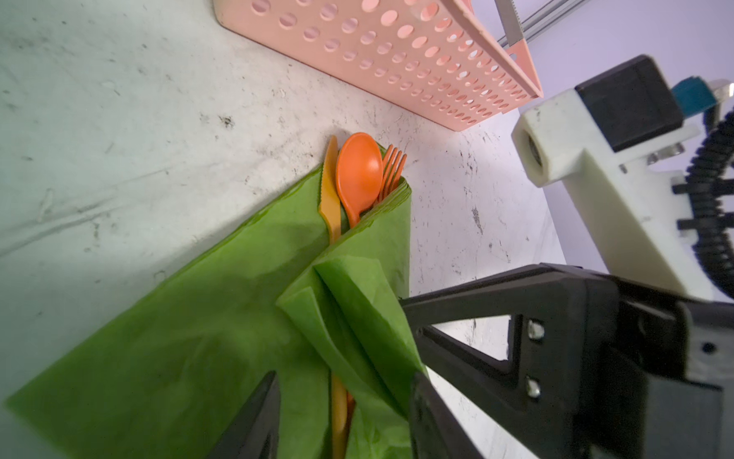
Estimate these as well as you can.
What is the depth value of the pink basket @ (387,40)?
It's about 16.8 cm away.
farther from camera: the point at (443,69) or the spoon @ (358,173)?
The point at (443,69) is further.
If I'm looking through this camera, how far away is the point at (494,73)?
It's 22.4 cm away.
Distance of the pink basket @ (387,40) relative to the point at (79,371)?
About 19.6 cm apart.
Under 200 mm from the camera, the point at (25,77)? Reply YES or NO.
YES.
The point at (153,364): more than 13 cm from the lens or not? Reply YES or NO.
NO.
